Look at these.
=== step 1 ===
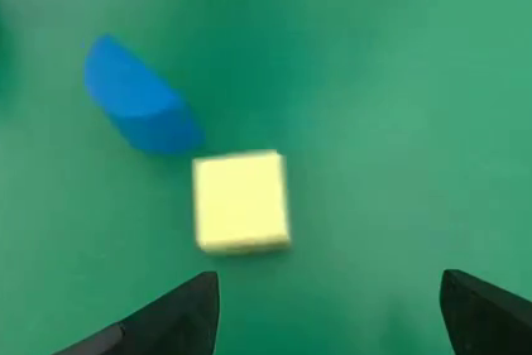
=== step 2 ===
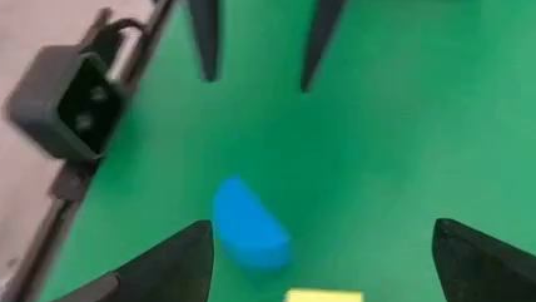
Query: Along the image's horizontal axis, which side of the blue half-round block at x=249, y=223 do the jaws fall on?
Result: right
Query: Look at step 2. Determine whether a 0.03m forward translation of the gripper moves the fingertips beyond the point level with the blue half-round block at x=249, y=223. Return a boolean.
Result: False
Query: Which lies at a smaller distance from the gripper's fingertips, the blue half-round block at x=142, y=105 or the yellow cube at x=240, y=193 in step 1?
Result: yellow cube
